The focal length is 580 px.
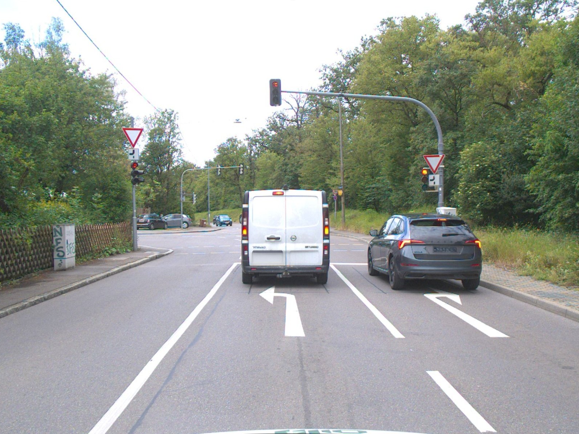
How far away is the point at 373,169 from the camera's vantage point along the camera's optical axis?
4878 centimetres

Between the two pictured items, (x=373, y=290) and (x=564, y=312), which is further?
(x=373, y=290)

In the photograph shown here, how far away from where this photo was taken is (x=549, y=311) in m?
9.03

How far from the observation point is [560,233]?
19647 mm

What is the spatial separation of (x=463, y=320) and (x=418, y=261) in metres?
2.66

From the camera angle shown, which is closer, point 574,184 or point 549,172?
point 574,184

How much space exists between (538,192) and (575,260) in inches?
469

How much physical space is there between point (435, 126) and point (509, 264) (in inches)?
678

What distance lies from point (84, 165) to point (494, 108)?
2031 cm

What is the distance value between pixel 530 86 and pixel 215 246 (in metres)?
15.6

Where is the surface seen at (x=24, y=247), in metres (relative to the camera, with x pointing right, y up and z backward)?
(-5.91, -0.65, -13.03)

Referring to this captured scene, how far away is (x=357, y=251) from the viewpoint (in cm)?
2251

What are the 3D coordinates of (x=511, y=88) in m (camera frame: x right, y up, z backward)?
(10.64, 5.87, -27.89)

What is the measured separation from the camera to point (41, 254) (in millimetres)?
13960

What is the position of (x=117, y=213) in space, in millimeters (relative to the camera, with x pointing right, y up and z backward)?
(-6602, 112, -22483)

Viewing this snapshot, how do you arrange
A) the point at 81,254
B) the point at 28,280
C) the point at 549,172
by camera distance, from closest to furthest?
the point at 28,280
the point at 81,254
the point at 549,172

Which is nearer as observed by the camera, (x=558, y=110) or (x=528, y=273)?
(x=528, y=273)

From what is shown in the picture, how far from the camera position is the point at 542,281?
38.5 feet

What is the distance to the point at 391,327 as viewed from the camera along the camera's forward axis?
25.4 ft

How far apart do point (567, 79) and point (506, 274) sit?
26.2ft

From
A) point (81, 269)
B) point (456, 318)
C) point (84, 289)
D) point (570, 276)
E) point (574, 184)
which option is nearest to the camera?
point (456, 318)

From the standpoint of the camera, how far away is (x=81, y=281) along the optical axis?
12875mm

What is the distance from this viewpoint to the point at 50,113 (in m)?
14.0
